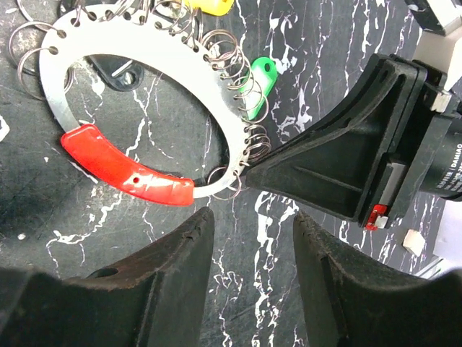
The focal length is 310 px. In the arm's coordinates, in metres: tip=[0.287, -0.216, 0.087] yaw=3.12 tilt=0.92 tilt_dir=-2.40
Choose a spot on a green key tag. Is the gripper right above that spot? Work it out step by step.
Green key tag: pixel (263, 69)
Going straight down, the gripper lands at: (183, 183)
Offset right in the picture ≈ 0.071 m
Offset up in the picture ≈ 0.070 m
Picture right, in the arm's axes = (cos(yaw), sin(yaw)) = (cos(3.12), sin(3.12)) = (-1.000, 0.022)
Picture up, in the arm's axes = (-sin(yaw), cos(yaw)) = (-0.022, -1.000)
Move = offset right * picture right + offset up * picture up = 0.071 * (-1.000, 0.022) + 0.070 * (-0.022, -1.000) = (-0.073, -0.068) m
Target = tip + move = (0.287, -0.216) + (-0.073, -0.068) = (0.214, -0.284) m
Length of the move = sqrt((-0.073)^2 + (-0.068)^2) = 0.100 m
Lined up (within 0.02 m)? 0.100 >= 0.02, so no
